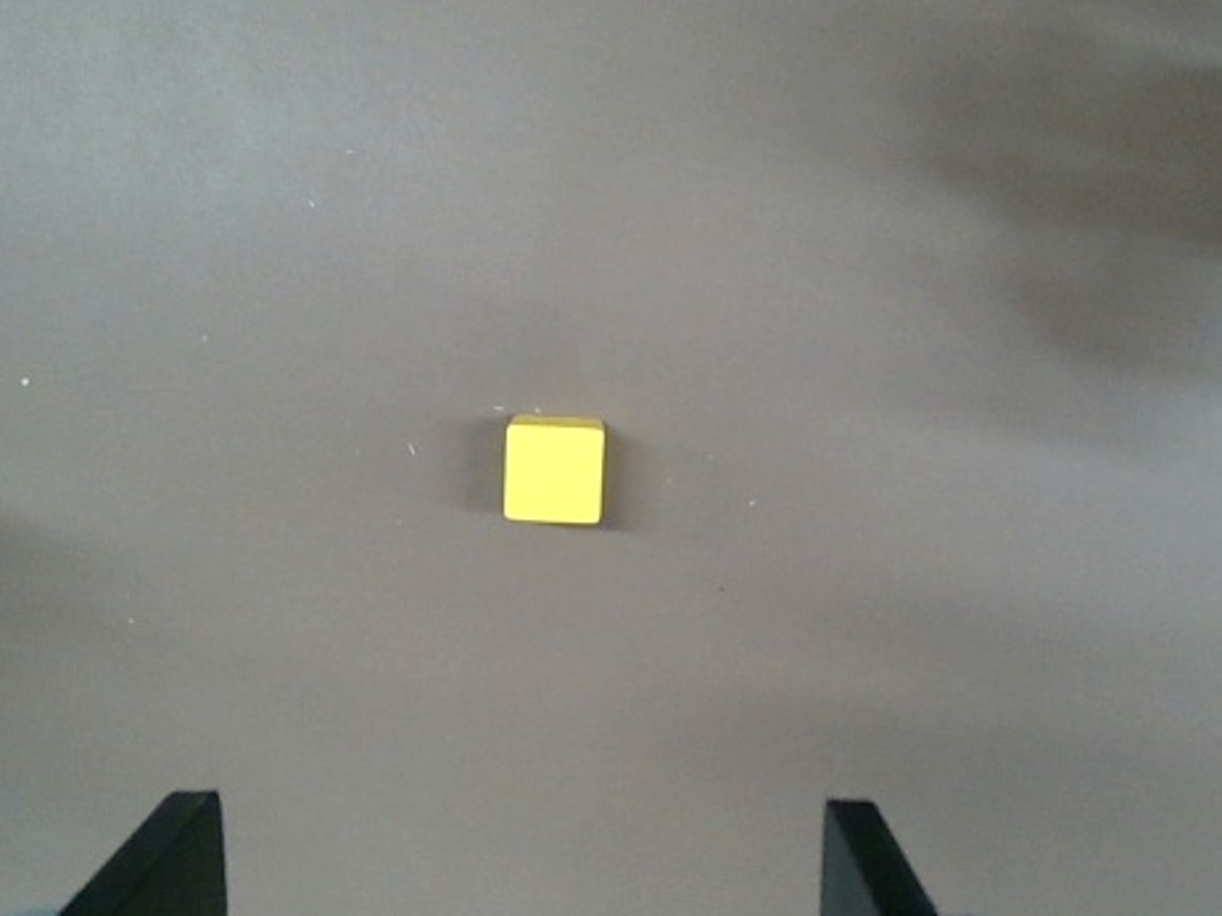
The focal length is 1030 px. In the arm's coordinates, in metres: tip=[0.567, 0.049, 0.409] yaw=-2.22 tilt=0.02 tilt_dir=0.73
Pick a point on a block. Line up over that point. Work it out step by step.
Block: at (555, 473)
Going straight down, the gripper lands at: (584, 488)
Error right in the image ~ -0.015 m
Error up in the image ~ 0.009 m
Image right, in the arm's axes = (cos(yaw), sin(yaw)) = (cos(-2.22), sin(-2.22)) = (-0.605, -0.797)
Image up, in the arm's axes = (-sin(yaw), cos(yaw)) = (0.797, -0.605)
Move = error right * image right + error up * image up = -0.015 * (-0.605, -0.797) + 0.009 * (0.797, -0.605) = (0.016, 0.007) m
Target = tip + move = (0.567, 0.049) + (0.016, 0.007) = (0.583, 0.056) m
Length of the move = sqrt(0.016**2 + 0.007**2) = 0.017 m
Lined up already (within 0.02 m)? 0.017 < 0.02, so yes
